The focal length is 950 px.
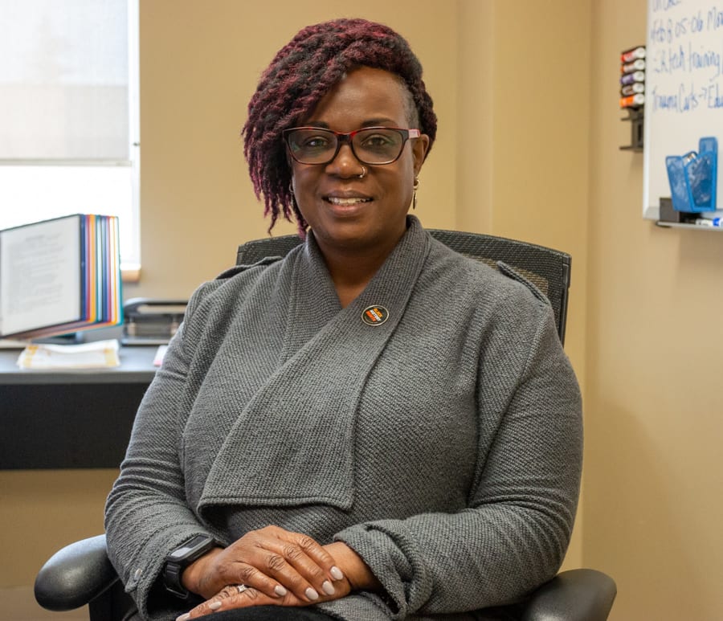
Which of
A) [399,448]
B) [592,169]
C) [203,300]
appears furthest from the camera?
[592,169]

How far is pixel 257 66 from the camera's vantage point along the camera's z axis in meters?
2.62

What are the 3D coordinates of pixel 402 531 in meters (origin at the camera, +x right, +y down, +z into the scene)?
(0.05, 0.28, 1.22)

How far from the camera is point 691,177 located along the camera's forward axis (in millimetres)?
1640

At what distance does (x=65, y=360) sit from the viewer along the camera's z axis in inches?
88.0

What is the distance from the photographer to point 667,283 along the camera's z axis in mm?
1910

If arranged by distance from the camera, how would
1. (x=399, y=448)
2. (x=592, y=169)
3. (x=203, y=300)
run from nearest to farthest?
(x=399, y=448) < (x=203, y=300) < (x=592, y=169)

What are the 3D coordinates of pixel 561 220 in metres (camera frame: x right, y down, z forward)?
(0.48, -0.22, 2.32)

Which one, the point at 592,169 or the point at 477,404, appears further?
the point at 592,169

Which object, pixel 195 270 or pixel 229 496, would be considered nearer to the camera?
pixel 229 496

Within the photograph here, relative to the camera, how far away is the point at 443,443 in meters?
1.31

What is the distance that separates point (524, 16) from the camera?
227cm

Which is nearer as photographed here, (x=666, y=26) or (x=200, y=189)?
(x=666, y=26)

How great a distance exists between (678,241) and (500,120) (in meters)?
0.61

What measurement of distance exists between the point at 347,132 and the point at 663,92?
2.37ft

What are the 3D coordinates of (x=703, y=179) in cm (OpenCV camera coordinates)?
(58, -22, 163)

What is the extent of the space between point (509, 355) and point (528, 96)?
3.74 ft

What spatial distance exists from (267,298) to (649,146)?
33.1 inches

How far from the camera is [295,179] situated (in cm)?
149

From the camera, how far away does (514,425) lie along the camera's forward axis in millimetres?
1292

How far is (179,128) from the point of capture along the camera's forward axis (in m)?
2.61

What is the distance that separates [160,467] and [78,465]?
102 centimetres

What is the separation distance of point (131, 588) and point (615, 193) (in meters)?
1.40
